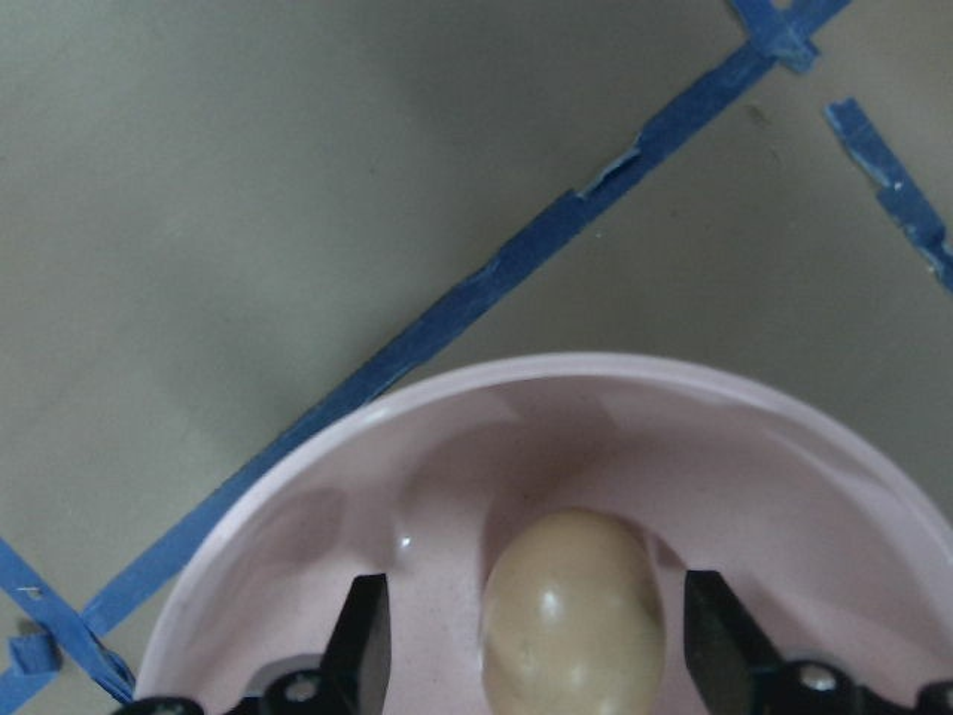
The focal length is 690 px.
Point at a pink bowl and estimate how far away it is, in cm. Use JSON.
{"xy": [746, 484], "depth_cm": 15.0}
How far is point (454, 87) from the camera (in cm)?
16.7
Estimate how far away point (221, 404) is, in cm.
17.4
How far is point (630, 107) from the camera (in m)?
0.169
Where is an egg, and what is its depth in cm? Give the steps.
Position in the image: (571, 624)
Edge pixels: (483, 612), (660, 612)
Span in the image = 660 - 483 = 177 px
Real span ≈ 3.8 cm
Distance = focal length · real span / span in the image = 690 · 3.8 / 177 = 14.8 cm
